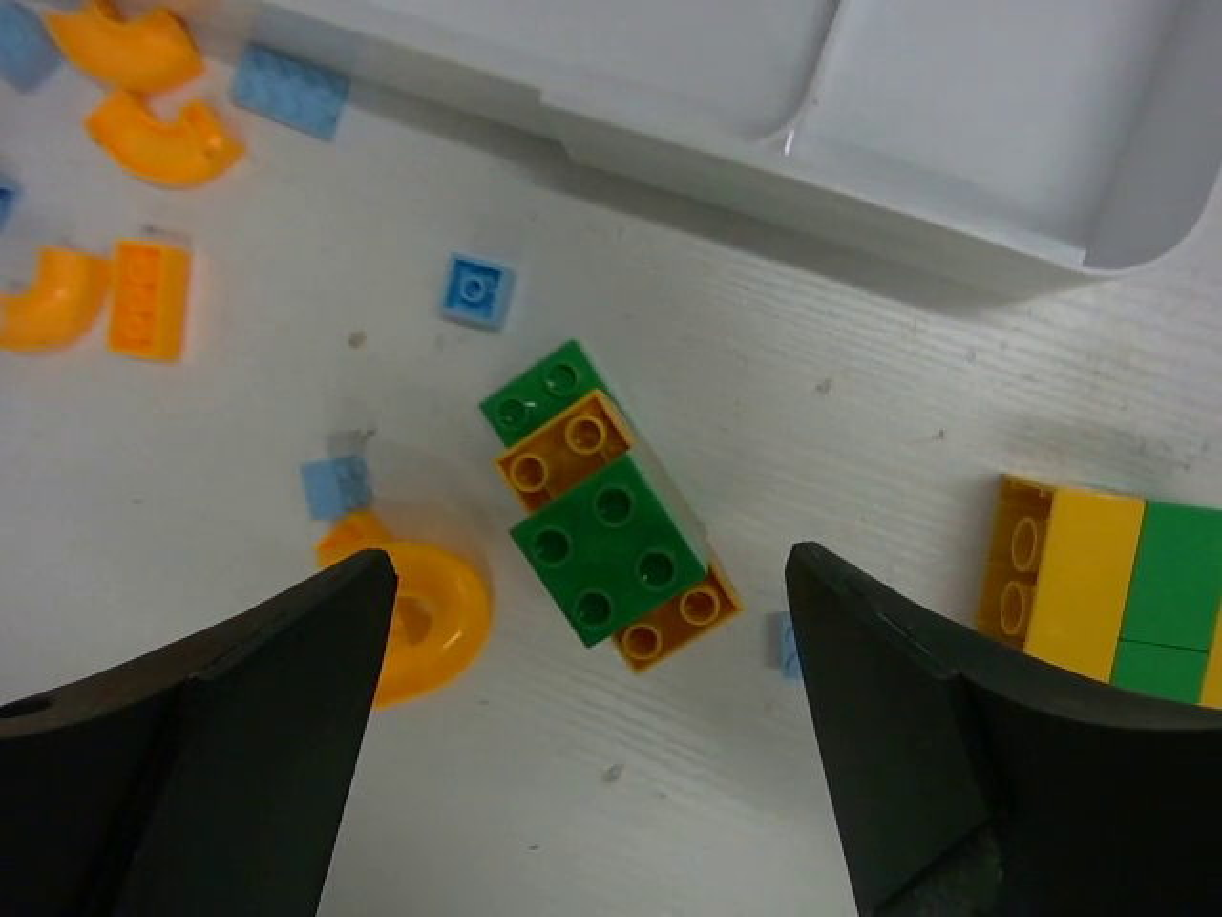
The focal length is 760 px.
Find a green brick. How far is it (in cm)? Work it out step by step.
Location: (1177, 564)
Opposite edges: (1165, 645), (1190, 507)
Span in the image = sqrt((1190 - 1165)^2 + (645 - 507)^2) = 140 px
Physical span ≈ 3.1 cm
Depth = focal length * physical span / span in the image = 760 * 3.1 / 140 = 16.8 cm
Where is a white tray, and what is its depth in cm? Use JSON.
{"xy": [1024, 148], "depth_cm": 18.4}
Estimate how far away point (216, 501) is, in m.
0.222
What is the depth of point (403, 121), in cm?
20.4
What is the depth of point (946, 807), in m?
0.078
